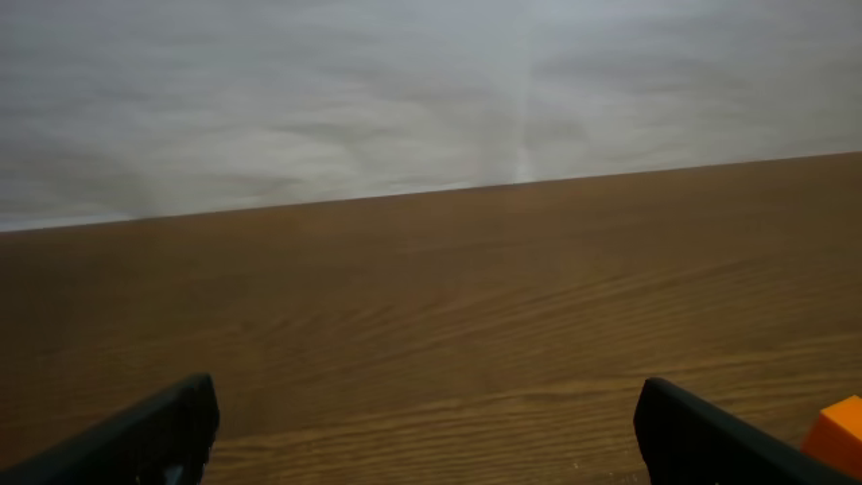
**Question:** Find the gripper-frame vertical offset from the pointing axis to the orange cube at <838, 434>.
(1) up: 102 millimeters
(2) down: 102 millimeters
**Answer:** 2

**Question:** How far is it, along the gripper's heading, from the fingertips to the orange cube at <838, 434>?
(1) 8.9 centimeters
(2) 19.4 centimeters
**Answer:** 1

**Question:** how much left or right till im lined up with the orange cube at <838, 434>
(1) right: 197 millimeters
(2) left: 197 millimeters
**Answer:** 1

